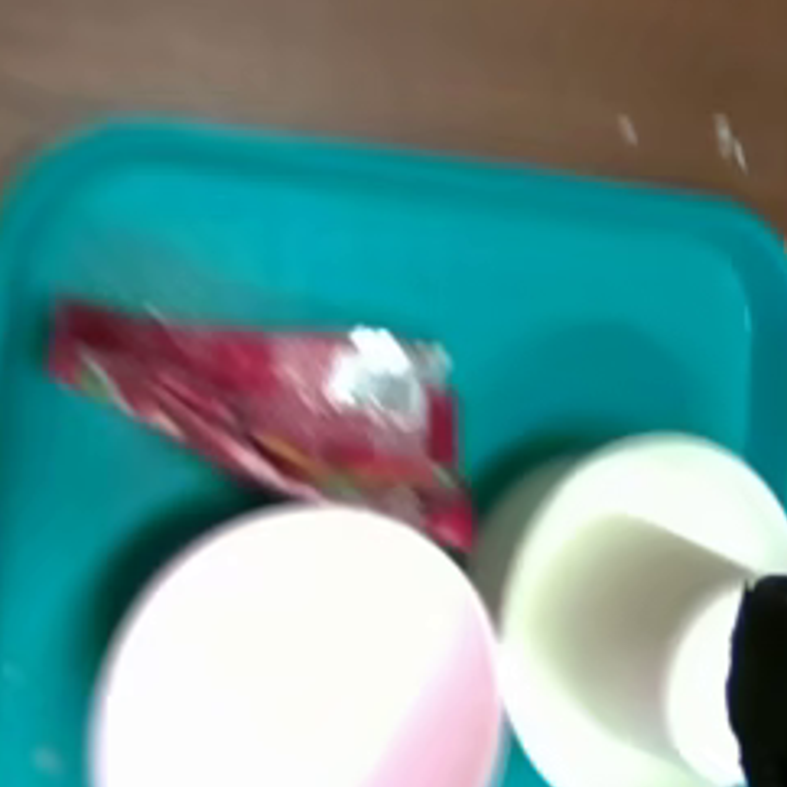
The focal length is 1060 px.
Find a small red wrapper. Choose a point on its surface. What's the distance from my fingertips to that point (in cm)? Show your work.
Where the fingertips would meet: pixel (308, 616), depth ≈ 9.5 cm
Small red wrapper: pixel (320, 414), depth ≈ 32.8 cm
Ahead = object depth - fingertip depth = 32.8 - 9.5 = 23.3 cm
Right of the fingertips ≈ 0.1 cm
Down from the fingertips ≈ 1.9 cm
Total distance = √(ahead² + right² + down²) = √(23.3² + 0.1² + 1.9²) = 23.4 cm
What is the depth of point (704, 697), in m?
0.292
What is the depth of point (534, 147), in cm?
38.5
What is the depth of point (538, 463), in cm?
37.5
